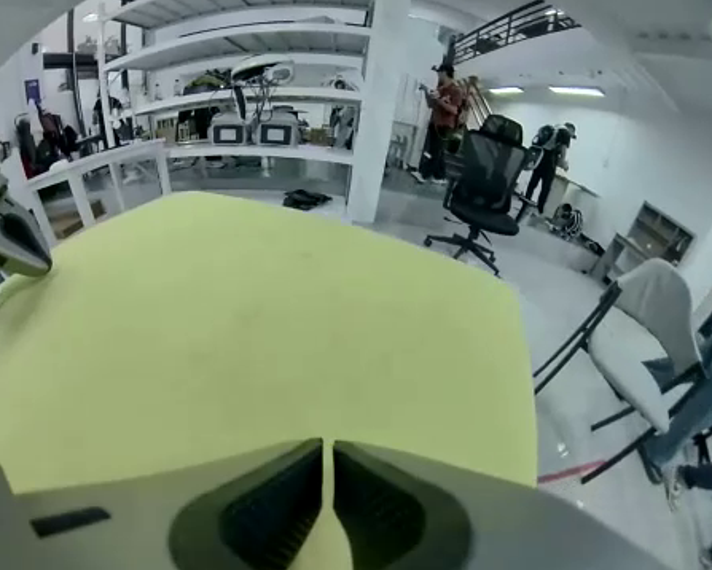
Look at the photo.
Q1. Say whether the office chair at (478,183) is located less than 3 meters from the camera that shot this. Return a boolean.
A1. true

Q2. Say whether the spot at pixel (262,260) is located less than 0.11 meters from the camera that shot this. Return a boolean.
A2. false

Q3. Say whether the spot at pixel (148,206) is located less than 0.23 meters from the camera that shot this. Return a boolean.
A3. false

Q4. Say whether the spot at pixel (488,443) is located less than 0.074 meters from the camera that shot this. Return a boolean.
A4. false

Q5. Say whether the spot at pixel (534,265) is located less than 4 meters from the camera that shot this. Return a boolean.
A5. true

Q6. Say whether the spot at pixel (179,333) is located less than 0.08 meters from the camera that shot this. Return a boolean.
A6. false

